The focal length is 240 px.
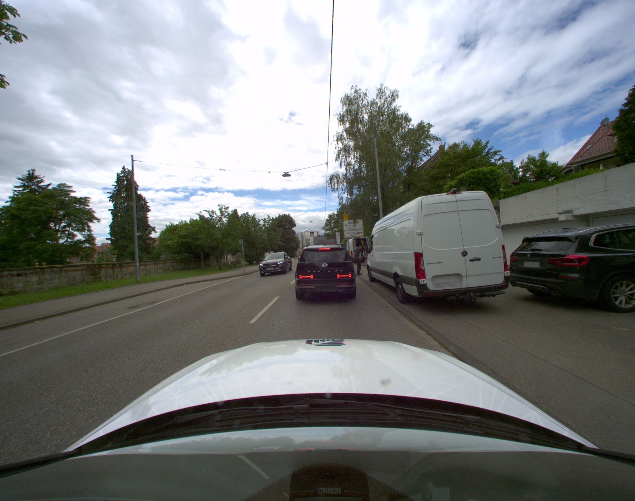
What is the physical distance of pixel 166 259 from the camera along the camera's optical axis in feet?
89.1

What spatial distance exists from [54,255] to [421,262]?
5406 centimetres

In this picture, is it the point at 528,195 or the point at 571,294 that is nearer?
the point at 571,294

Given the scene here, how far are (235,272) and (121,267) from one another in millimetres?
8237

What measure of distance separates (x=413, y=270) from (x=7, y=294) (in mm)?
18111

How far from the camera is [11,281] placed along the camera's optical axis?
1146 cm

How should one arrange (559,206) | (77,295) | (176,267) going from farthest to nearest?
(176,267) → (77,295) → (559,206)

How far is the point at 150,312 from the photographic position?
7179 millimetres

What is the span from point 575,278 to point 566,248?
0.61 metres

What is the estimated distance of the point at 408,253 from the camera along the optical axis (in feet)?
18.2

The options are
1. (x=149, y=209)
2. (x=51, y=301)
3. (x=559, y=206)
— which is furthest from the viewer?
(x=149, y=209)

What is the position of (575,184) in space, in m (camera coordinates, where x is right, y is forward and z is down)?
(9.24, 8.65, -2.33)

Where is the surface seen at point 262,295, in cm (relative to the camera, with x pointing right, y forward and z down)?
(-210, 837, 160)

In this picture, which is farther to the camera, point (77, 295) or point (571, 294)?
point (77, 295)

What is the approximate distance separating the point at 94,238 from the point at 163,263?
35.2 metres

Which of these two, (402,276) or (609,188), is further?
(609,188)

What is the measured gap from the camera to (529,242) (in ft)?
19.2

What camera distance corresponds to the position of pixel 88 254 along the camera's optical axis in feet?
146

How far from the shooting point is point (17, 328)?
6.38 meters

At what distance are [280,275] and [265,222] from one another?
883 inches

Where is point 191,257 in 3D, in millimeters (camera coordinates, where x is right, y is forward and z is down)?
(-16367, 29863, 1028)

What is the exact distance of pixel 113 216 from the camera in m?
45.0

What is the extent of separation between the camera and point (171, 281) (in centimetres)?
1582
